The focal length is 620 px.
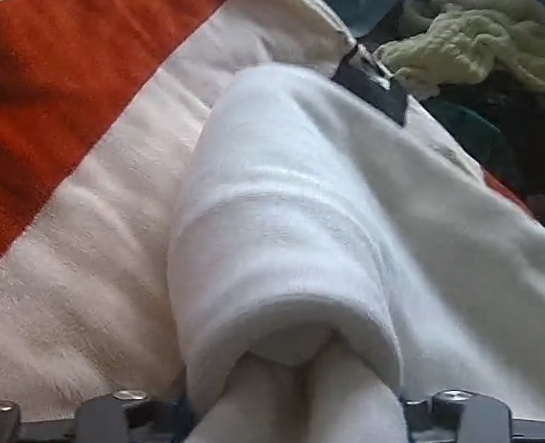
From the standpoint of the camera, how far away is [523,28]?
4.368 feet

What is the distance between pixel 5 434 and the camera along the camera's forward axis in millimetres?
86

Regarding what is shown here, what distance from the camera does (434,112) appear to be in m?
1.230

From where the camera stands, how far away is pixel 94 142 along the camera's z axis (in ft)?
0.774

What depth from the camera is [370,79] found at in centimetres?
57.9

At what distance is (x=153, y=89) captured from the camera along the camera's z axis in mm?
295

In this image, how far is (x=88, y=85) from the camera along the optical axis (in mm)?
259

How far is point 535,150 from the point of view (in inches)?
50.43

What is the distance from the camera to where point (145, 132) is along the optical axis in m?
0.267
